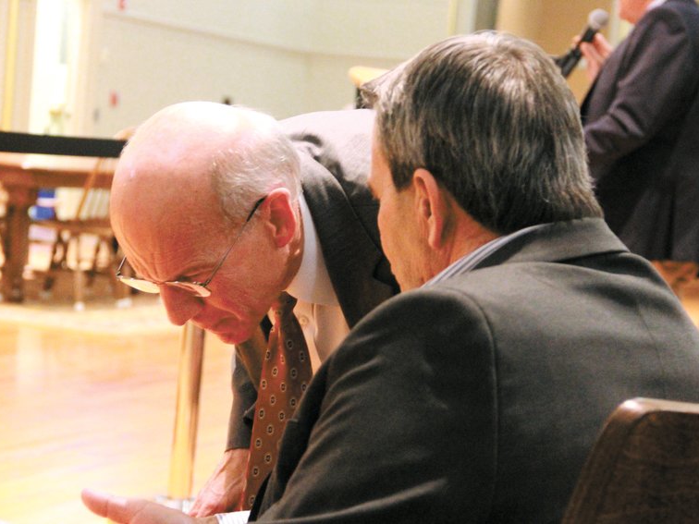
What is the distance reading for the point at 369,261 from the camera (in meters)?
1.58

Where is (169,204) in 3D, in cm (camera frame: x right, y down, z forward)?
(-24, -8, 145)

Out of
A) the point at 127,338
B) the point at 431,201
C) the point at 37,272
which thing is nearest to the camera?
the point at 431,201

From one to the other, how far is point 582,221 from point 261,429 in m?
0.68

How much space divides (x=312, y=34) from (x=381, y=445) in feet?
41.7

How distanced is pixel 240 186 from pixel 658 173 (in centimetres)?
216

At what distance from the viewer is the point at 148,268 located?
1508 millimetres

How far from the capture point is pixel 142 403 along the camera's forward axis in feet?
13.0

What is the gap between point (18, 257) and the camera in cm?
611

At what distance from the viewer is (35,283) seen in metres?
6.95

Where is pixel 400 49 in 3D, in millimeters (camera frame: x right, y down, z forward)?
(615, -2548, 13163)

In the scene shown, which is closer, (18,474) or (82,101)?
(18,474)

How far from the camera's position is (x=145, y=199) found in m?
1.45

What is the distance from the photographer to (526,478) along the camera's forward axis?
883 millimetres

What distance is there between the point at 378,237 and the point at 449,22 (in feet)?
15.2

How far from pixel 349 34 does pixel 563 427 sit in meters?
12.7

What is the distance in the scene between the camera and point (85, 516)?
275 cm

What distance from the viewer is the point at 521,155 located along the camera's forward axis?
3.32 feet

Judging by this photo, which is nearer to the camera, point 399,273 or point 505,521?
point 505,521

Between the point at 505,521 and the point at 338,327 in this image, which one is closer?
the point at 505,521

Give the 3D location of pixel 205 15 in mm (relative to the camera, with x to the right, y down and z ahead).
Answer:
(-1493, -2563, 11384)

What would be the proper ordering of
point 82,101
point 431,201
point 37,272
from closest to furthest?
point 431,201 → point 37,272 → point 82,101

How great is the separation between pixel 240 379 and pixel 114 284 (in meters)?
5.01
